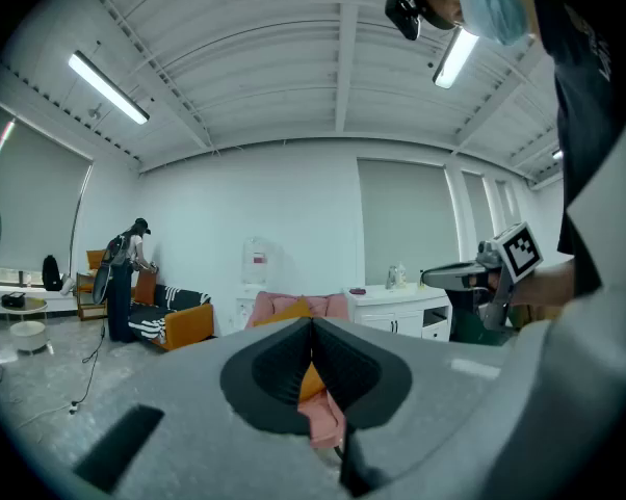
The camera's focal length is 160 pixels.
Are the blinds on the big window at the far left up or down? Mostly down
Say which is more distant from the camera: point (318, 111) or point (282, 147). point (282, 147)
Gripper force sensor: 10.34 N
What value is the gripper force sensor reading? 10.34 N
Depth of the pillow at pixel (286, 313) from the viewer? 91 centimetres
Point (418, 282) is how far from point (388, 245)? 62 centimetres
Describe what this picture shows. A wide-angle view over a gripper shows a white room with a pink seat, a white cabinet and a sofa, with one person by the sofa and another in a face mask holding a gripper device at the right.
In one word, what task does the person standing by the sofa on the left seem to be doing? Tidying
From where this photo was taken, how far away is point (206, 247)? 183 centimetres
